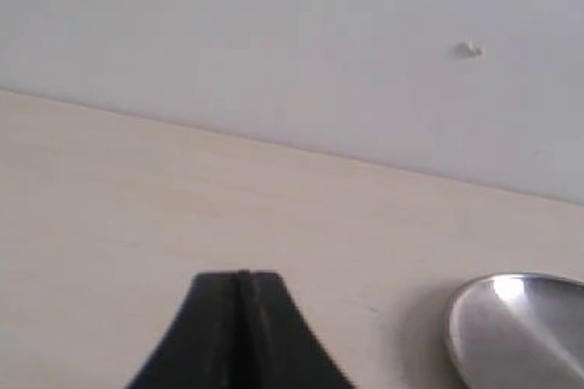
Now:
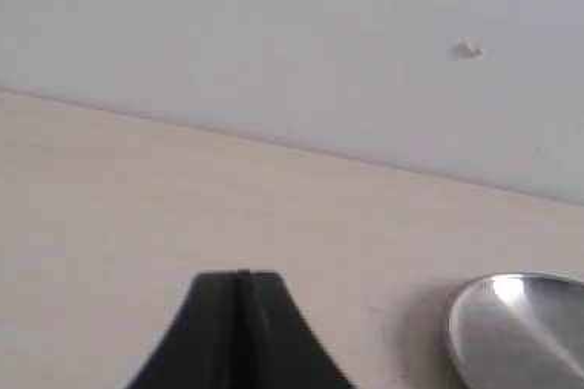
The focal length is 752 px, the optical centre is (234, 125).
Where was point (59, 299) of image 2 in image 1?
[59, 299]
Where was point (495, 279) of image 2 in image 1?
[496, 279]
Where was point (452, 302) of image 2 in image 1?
[453, 302]
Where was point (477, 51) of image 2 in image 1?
[477, 50]
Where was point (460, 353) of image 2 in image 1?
[460, 352]
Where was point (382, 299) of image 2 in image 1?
[382, 299]
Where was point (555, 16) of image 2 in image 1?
[555, 16]
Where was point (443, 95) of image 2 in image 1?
[443, 95]
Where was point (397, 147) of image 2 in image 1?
[397, 147]
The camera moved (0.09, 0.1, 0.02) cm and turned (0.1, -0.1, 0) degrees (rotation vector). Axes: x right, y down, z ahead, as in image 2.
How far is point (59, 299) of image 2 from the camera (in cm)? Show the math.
In image 1: (59, 299)
Lens distortion: small
Without the rotation = (59, 299) rotated by (-0.1, 0.1, 0) degrees = (60, 300)
Parallax in x = 60 - 59 = 1 px, too small to triangulate
Depth ≈ 45.9 cm
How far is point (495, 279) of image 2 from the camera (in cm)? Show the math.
In image 1: (496, 279)
Lens distortion: small
Without the rotation = (496, 279) rotated by (-0.1, 0.1, 0) degrees = (498, 280)
Parallax in x = 498 - 495 = 3 px, too small to triangulate
Depth ≈ 52.3 cm
